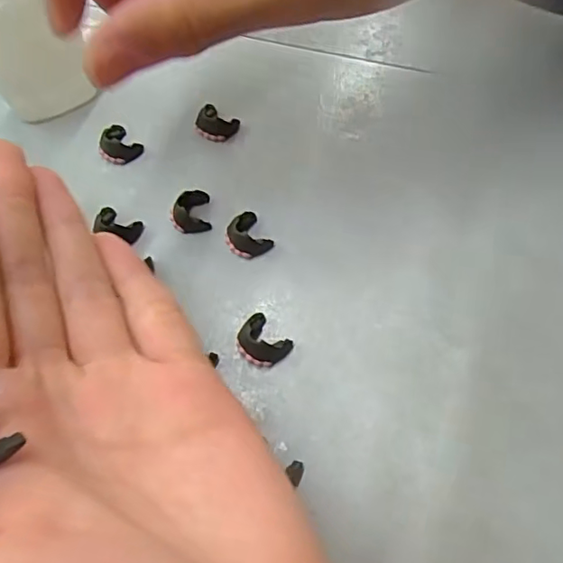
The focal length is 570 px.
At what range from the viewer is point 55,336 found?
0.14m

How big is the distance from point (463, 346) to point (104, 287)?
10.7cm

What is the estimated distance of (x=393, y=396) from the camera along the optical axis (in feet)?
0.55

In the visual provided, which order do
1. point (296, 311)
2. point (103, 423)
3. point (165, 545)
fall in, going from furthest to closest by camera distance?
point (296, 311) → point (103, 423) → point (165, 545)

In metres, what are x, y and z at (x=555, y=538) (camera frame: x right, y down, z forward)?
(0.071, 0.066, 0.147)

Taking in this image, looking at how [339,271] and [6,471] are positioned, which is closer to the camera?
[6,471]

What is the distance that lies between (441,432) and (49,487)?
105 millimetres

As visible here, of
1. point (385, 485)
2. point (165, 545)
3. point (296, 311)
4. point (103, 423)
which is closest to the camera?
point (165, 545)

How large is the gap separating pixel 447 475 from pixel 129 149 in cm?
15.6

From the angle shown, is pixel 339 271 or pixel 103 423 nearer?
pixel 103 423

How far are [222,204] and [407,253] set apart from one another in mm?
67

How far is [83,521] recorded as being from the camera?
0.329 ft

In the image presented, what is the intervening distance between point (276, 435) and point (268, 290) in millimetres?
47

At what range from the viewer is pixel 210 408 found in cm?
13.5

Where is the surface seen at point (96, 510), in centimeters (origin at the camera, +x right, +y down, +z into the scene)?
(-3.4, 4.2, 10.5)

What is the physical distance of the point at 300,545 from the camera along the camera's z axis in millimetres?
116

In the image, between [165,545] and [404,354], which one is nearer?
[165,545]

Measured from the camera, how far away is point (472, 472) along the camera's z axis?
157 mm

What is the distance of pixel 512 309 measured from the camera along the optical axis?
18.0 cm

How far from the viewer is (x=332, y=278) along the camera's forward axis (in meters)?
0.19

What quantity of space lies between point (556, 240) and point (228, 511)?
142mm

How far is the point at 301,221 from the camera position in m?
0.20

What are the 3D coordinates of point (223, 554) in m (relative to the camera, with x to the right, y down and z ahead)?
(-0.011, 0.051, 0.107)
